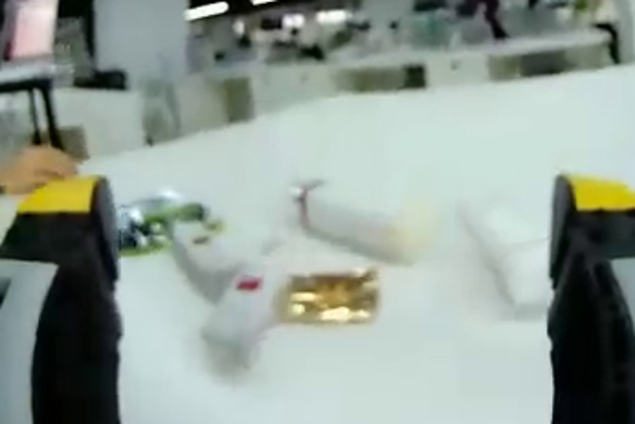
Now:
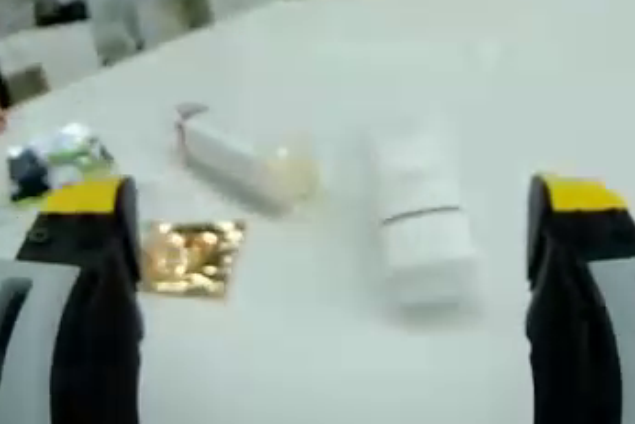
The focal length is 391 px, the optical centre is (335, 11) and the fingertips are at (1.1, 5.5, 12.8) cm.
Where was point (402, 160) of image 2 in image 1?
[502, 225]
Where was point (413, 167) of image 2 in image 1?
[513, 230]
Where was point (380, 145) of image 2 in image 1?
[481, 213]
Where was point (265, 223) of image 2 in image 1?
[393, 272]
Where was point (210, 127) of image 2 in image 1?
[336, 197]
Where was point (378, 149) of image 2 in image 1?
[480, 216]
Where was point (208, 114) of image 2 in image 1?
[328, 187]
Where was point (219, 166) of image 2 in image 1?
[347, 229]
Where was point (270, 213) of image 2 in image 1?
[397, 265]
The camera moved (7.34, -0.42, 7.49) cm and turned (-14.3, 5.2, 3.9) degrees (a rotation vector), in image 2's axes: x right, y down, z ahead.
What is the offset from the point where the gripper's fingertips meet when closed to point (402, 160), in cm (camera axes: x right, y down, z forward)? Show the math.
Same point in image 1: (502, 225)
Lens distortion: too large to triangulate
Depth by eye ~ 21.3 cm
Right of the camera ~ 3.9 cm
Down from the camera ~ 8.6 cm
Offset = (right, down, depth) - fingertips = (3.9, 8.6, 21.3) - (1.1, 5.5, 12.8) = (2.8, 3.1, 8.5) cm
Would the fingertips close on that exact spot? no
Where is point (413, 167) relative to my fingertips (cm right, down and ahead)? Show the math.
Same point in image 1: (513, 230)
Lens distortion: too large to triangulate
Depth by eye ~ 19.7 cm
Right of the camera ~ 4.2 cm
Down from the camera ~ 8.5 cm
Offset = (right, down, depth) - fingertips = (4.2, 8.5, 19.7) - (1.1, 5.5, 12.8) = (3.1, 3.0, 6.9) cm
Would the fingertips close on that exact spot? no
